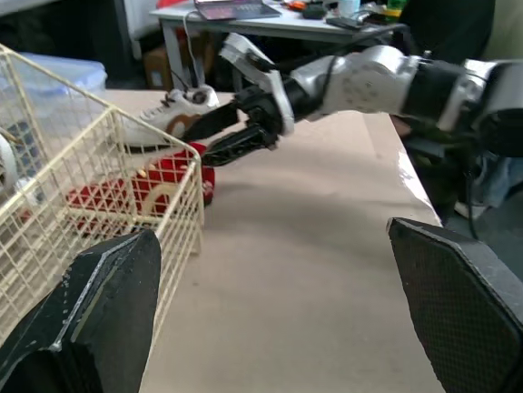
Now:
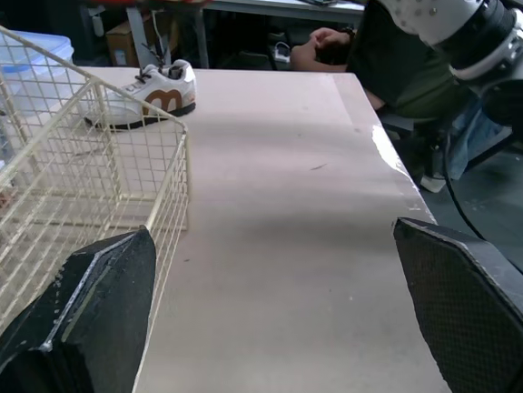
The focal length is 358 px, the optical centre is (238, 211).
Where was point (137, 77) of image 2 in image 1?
[162, 101]
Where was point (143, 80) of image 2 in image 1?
[167, 104]
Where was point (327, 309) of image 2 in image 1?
[332, 344]
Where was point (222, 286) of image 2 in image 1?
[227, 312]
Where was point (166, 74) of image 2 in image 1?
[190, 98]
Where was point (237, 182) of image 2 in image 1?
[252, 207]
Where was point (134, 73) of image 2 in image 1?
[161, 97]
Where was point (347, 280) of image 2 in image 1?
[356, 314]
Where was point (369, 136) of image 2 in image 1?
[391, 162]
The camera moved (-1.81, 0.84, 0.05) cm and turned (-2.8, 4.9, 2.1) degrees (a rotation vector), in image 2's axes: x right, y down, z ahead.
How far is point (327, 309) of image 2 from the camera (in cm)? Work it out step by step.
Match in image 1: (332, 344)
Lens distortion: small
With the camera's turn undone = (332, 344) rotated by (2.8, -4.9, -2.1) degrees = (303, 319)
Shift in x = 303 - 327 = -24 px
Pixels from centre = 303 - 238 = 65 px
Depth = (focal length * move right - pixels from centre * move ahead) / shift = (358 * (-1.81) - 65 * 0.05) / (-24) = (-647.98 - 3.25) / (-24) = -651.23 / (-24) = 27.1 cm
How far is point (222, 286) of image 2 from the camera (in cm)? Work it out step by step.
Match in image 1: (227, 312)
Lens distortion: small
With the camera's turn undone = (227, 312) rotated by (2.8, -4.9, -2.1) degrees = (200, 295)
Shift in x = 200 - 222 = -22 px
Pixels from centre = 200 - 238 = -38 px
Depth = (focal length * move right - pixels from centre * move ahead) / shift = (358 * (-1.81) - (-38) * 0.05) / (-22) = (-647.98 - (-1.9)) / (-22) = -646.08 / (-22) = 29.4 cm
